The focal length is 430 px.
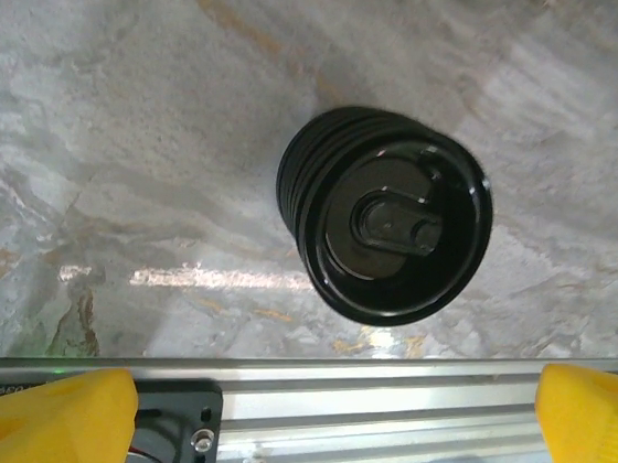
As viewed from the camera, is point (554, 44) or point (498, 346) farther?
point (498, 346)

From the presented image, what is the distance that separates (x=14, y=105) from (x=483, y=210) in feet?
0.753

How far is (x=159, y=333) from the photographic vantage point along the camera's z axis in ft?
0.864

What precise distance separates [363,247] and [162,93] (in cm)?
13.2

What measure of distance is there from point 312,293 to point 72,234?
0.470 ft

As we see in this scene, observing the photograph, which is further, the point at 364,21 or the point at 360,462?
the point at 360,462

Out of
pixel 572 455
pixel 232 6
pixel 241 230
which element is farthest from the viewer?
pixel 241 230

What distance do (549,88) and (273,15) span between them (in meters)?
0.193

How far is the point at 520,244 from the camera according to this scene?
31.6 cm

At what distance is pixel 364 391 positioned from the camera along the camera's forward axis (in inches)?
12.43

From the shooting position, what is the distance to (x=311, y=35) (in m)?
0.240

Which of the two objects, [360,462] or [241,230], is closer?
[241,230]

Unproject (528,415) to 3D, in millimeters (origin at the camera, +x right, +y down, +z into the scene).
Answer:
(191, 160, 368)

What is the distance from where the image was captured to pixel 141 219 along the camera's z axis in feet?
0.798

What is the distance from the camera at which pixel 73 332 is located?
25.0cm

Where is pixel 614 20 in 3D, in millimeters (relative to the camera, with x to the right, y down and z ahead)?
(211, -146, 286)

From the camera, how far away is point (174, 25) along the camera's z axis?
0.222 metres

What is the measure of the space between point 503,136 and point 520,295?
0.415 feet

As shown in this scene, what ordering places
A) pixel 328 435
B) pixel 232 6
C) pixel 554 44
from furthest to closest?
pixel 328 435, pixel 554 44, pixel 232 6

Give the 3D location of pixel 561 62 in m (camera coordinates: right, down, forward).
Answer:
(0.172, -0.116, 0.284)

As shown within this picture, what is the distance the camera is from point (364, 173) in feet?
0.632

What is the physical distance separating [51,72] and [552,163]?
31.6 centimetres

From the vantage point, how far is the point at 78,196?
0.232 metres
